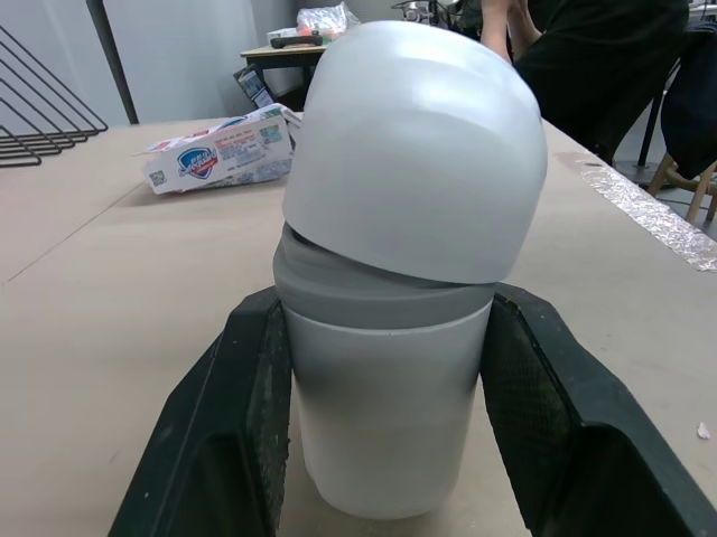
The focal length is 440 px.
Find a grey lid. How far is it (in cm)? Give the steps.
Pixel: (332, 290)
Edges: (274, 265), (460, 318)
Span in pixels = sqrt((460 - 274)**2 + (318 - 265)**2) = 193 px
True span ~ 3.4 cm
Depth = focal length * true span / span in pixels = 440 * 3.4 / 193 = 7.8 cm
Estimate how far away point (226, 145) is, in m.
0.34
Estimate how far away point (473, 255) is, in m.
0.07
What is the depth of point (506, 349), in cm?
7.5
